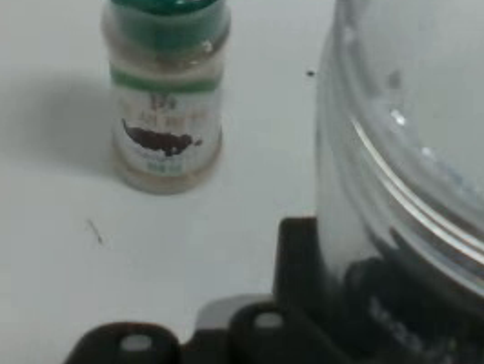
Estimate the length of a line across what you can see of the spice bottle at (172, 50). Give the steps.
Physical size ≈ 3.3 cm
Edge pixels: (108, 50), (222, 50)
Size in pixels = 222 - 108 = 114 px
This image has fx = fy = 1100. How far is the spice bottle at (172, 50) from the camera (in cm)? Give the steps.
Distance = focal length × physical size / size in pixels = 1100 × 3.3 / 114 = 31.8 cm
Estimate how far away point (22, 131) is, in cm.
38.9
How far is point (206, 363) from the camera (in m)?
0.14
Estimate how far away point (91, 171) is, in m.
0.38
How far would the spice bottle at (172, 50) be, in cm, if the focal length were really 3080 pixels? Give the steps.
Distance = focal length × physical size / size in pixels = 3080 × 3.3 / 114 = 89.2 cm
